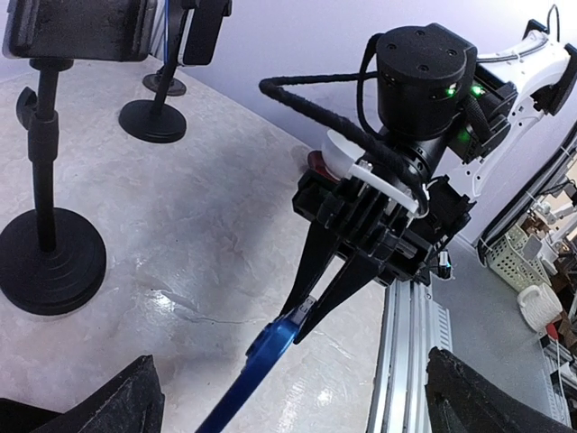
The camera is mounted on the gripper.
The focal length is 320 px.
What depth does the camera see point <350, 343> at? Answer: Depth: 34 cm.
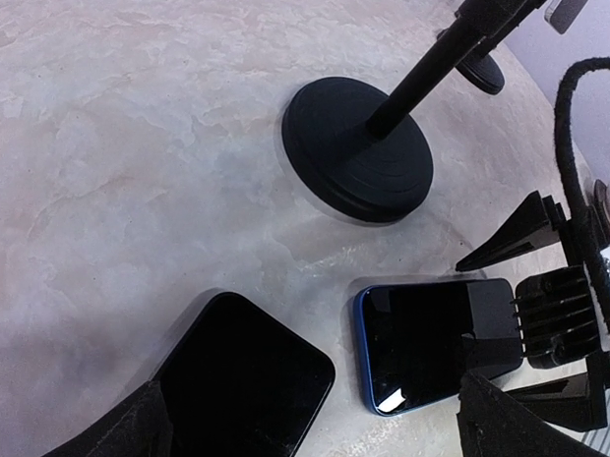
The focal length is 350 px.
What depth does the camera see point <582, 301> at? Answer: Depth: 9 cm.
